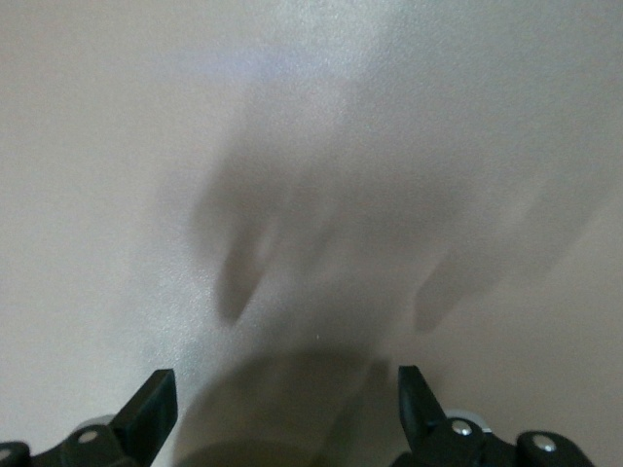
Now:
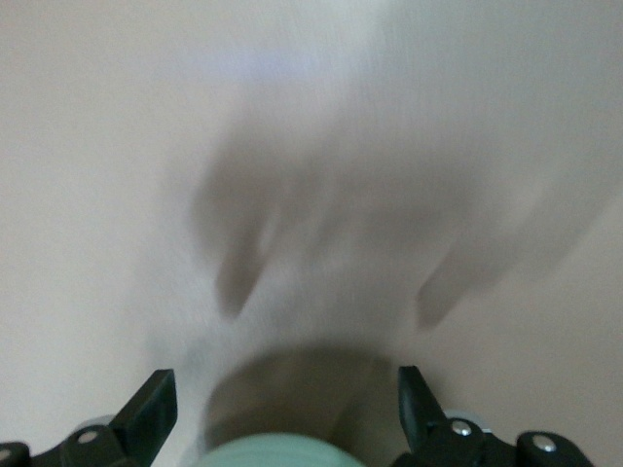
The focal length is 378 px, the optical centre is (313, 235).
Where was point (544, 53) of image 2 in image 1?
[488, 122]
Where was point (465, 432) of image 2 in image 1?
on the gripper
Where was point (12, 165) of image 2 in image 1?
out of view
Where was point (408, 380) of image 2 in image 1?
on the gripper
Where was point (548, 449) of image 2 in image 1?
on the gripper
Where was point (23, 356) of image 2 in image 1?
out of view
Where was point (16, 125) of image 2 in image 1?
out of view
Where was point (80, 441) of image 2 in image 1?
on the gripper
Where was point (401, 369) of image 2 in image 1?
on the gripper
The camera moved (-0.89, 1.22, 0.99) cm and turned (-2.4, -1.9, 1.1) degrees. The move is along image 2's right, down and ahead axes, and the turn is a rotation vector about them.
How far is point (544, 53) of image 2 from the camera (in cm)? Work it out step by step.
Same point in image 1: (488, 122)
Lens distortion: small
Without the rotation = (488, 122) rotated by (2.4, 1.9, -1.1) degrees = (504, 99)
Parallax in y = 99 - 53 = 46 px
Pixels from centre = 99 - 235 = -136 px
Depth = (focal length × move down - pixels from centre × move ahead) / parallax = (378 × 1.22 - (-136) × 0.99) / 46 = (461.16 - (-134.64)) / 46 = 595.8 / 46 = 13.0 cm
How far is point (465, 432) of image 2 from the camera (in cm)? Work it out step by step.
Same point in image 1: it moves with the camera, so can't triangulate
Depth ≈ 10.1 cm
